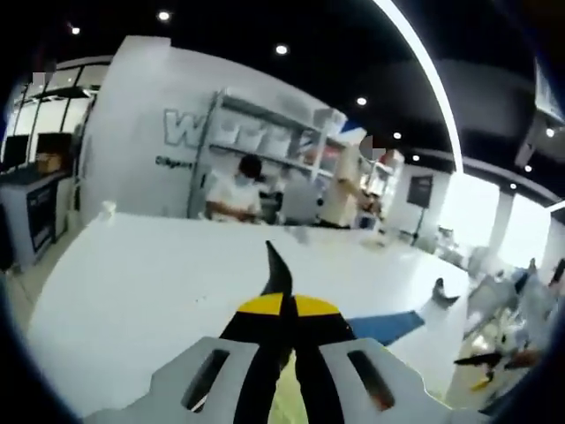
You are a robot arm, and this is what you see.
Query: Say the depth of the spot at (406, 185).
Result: 4.46 metres.
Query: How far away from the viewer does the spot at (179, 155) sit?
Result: 2.15 metres.
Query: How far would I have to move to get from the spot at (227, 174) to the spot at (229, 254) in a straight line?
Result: 1.21 metres.
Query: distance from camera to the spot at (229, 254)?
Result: 0.69 metres.
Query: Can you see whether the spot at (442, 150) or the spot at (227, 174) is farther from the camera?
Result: The spot at (442, 150).
